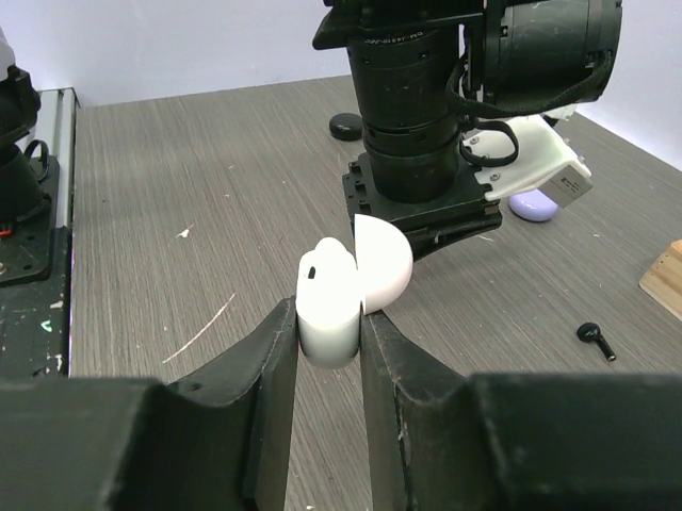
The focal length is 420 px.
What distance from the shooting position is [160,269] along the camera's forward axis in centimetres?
36.5

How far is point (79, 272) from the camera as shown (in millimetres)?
359

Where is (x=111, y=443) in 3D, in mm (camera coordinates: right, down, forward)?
(-17, 14, 32)

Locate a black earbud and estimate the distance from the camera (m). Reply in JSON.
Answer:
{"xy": [597, 340], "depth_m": 0.328}

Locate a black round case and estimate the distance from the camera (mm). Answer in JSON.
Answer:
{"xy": [344, 125], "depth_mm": 536}

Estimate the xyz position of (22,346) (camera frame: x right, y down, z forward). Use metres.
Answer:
(-0.228, 0.063, 0.302)

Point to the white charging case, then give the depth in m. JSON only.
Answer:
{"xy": [330, 325], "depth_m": 0.122}

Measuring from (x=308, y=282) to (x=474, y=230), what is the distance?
0.184 meters

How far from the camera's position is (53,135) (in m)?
0.513

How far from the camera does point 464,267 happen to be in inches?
15.18

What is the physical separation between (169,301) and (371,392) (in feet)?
0.916

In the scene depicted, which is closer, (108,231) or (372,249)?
(372,249)

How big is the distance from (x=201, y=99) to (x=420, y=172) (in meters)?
0.482

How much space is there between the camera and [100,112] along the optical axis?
570mm

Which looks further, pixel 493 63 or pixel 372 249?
pixel 493 63

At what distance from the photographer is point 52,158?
467 mm

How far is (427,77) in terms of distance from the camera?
0.659 feet

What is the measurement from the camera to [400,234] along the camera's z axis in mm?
139

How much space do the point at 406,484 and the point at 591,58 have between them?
0.636ft

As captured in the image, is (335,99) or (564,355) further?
(335,99)
